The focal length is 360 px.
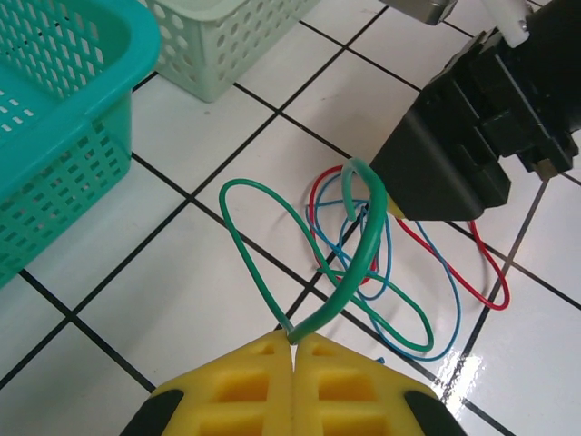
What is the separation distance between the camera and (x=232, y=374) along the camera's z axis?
0.234ft

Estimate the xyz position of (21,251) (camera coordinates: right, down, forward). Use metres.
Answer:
(-0.145, 0.017, 0.192)

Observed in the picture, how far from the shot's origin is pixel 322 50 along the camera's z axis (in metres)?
0.317

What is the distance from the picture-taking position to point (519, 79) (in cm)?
14.2

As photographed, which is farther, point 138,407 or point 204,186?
point 204,186

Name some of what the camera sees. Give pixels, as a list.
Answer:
- green cable (368, 245)

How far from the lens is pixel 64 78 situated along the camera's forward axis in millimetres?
233

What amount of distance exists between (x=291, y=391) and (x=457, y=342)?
191 mm

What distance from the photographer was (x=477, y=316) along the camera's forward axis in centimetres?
22.7

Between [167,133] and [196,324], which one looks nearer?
[196,324]

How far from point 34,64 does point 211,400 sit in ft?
0.914

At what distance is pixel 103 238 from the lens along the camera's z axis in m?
0.227

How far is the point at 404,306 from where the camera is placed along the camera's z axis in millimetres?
226

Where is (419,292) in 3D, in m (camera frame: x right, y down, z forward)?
(0.084, 0.046, 0.231)

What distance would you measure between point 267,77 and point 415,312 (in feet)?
0.702

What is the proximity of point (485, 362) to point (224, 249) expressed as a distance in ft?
0.573

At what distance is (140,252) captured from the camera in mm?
225

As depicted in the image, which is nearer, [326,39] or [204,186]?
[204,186]
